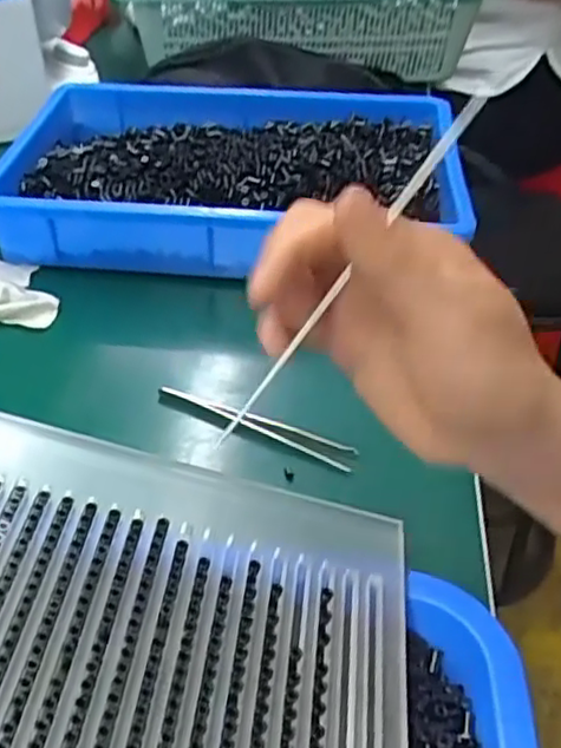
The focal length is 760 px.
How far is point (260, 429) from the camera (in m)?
0.455
